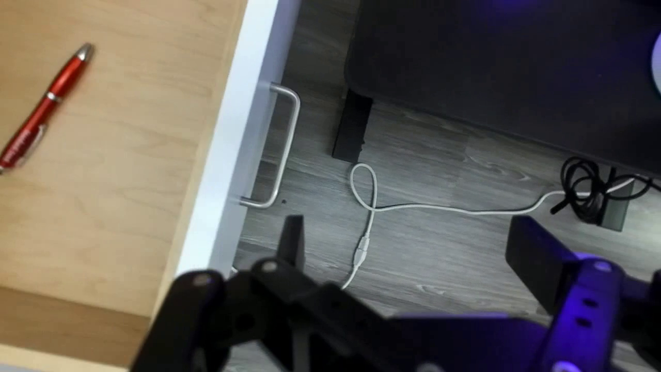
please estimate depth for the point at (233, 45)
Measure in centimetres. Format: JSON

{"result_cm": 25.7}

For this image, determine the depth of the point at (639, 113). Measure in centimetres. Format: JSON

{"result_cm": 34.8}

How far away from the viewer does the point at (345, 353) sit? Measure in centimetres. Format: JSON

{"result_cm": 8.0}

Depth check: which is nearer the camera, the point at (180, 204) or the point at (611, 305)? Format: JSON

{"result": "point at (611, 305)"}

